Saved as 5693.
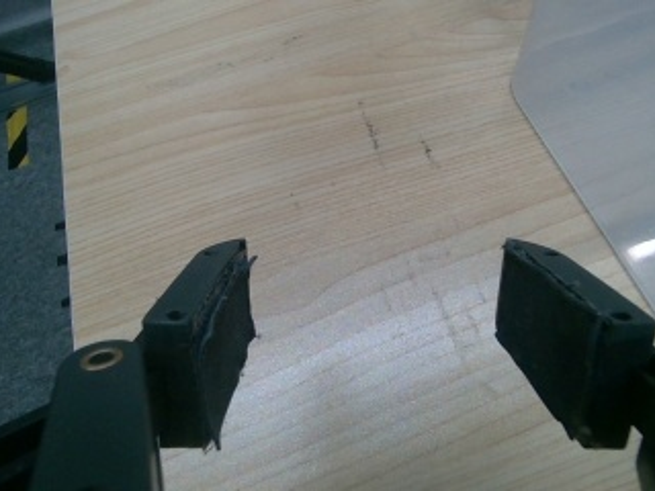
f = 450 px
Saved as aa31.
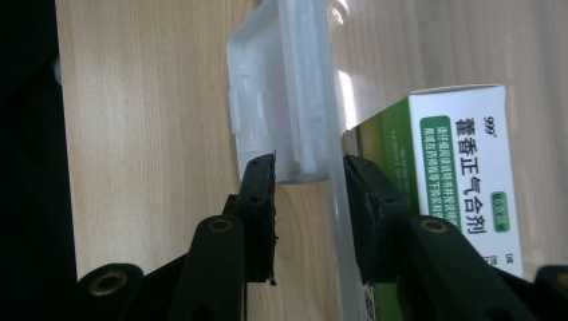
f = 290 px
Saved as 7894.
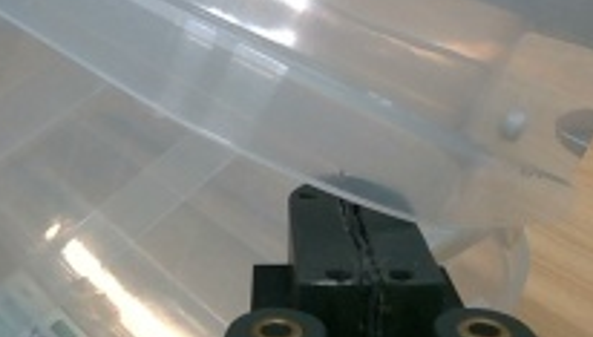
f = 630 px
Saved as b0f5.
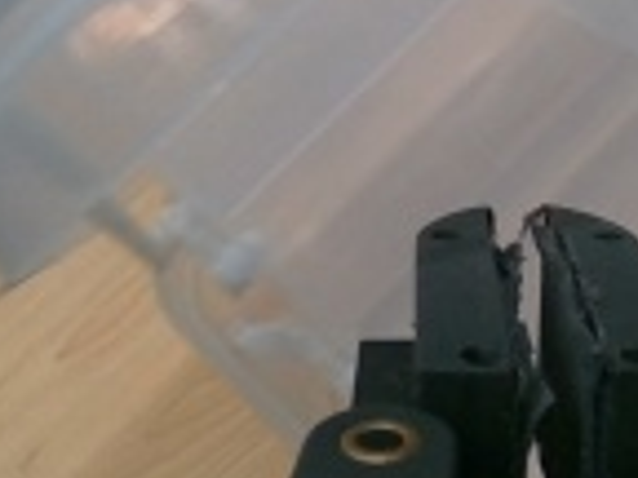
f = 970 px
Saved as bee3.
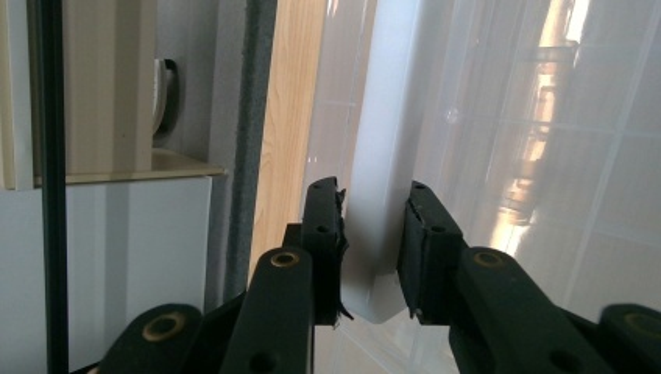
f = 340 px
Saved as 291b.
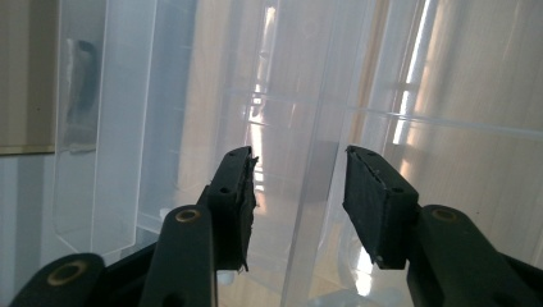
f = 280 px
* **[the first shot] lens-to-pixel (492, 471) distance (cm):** 14.7
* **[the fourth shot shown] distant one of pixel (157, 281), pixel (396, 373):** pixel (157, 281)
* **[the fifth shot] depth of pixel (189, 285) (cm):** 151.0
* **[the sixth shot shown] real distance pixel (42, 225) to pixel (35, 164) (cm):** 24.6
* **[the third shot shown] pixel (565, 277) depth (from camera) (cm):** 33.1
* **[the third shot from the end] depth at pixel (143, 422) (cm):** 34.5
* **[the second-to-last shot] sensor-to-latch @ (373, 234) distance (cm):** 9.3
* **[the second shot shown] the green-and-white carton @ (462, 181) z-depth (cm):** 8.4
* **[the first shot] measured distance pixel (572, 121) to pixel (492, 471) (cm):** 13.1
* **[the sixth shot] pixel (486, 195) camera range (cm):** 21.9
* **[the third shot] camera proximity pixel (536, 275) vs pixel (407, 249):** pixel (407, 249)
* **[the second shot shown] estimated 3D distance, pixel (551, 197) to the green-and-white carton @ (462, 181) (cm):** 14.6
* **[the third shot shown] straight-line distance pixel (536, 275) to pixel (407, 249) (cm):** 26.8
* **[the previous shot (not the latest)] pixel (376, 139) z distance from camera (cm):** 9.0
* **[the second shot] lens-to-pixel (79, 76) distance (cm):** 18.2
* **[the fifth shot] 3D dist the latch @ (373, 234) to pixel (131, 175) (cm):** 137.7
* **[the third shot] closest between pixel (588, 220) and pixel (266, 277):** pixel (266, 277)
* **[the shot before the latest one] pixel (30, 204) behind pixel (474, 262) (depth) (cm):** 95.7
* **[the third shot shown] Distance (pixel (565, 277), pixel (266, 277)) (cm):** 28.1
